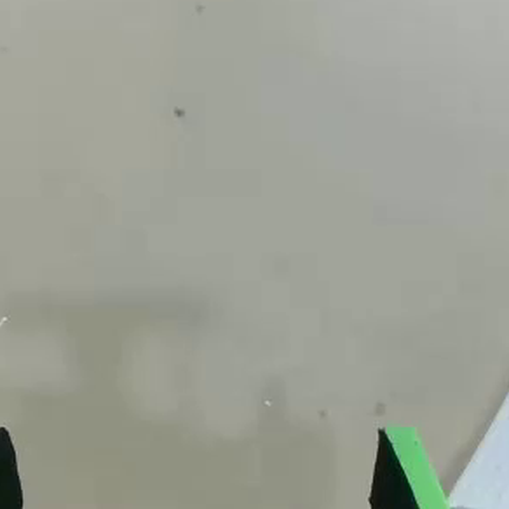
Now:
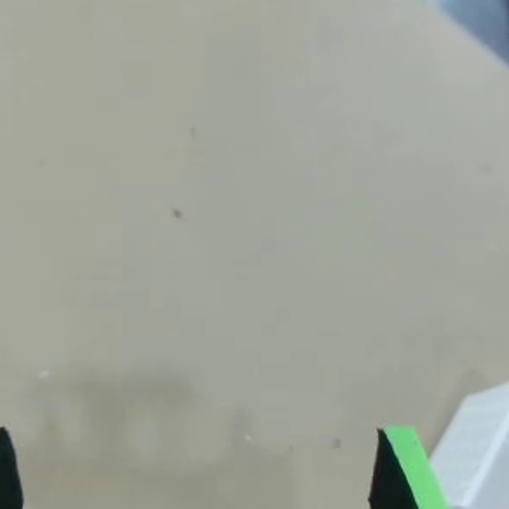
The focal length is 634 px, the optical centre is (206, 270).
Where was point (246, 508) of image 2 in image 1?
[267, 493]
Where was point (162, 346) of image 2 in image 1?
[161, 286]
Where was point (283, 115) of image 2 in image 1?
[312, 1]
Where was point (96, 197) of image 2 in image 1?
[76, 96]
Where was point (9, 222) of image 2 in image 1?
out of view
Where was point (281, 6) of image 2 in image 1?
out of view
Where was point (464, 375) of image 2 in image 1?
out of view
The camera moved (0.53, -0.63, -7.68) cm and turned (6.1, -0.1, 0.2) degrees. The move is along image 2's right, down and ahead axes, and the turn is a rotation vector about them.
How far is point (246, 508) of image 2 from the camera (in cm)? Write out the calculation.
Same point in image 1: (267, 493)
Lens distortion: too large to triangulate
Depth ≈ 31.7 cm
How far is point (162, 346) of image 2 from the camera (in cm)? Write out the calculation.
Same point in image 1: (161, 286)
Lens distortion: small
Without the rotation = (161, 286) rotated by (-6.1, 0.1, -0.2) degrees = (162, 354)
Shift in y = 354 - 346 = 8 px, too small to triangulate
Depth ≈ 33.0 cm
